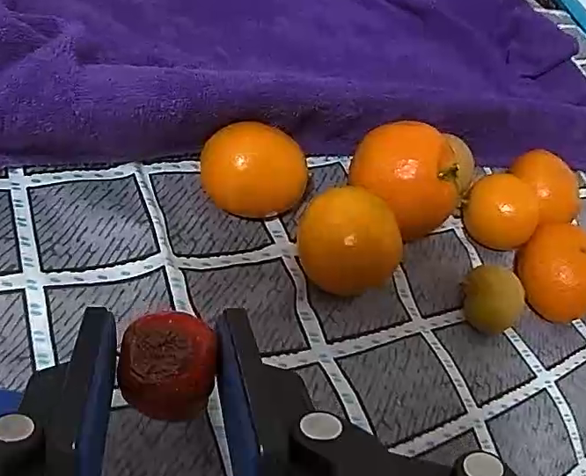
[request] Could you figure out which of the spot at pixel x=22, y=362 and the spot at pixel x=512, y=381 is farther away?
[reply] The spot at pixel x=512, y=381, it's more distant.
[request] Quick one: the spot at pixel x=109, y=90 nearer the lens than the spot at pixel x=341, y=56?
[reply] yes
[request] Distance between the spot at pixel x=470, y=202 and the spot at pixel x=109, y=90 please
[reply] Close to 14.7 cm.
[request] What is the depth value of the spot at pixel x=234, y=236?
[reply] Maybe 17.4 cm.
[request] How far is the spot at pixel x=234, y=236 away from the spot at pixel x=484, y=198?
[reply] approx 10.6 cm
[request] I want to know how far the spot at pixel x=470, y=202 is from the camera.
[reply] Estimated at 21.5 cm.
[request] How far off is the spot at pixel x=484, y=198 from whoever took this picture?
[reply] Roughly 21.2 cm.
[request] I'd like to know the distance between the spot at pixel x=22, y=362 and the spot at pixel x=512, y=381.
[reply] Around 16.2 cm, point to point.
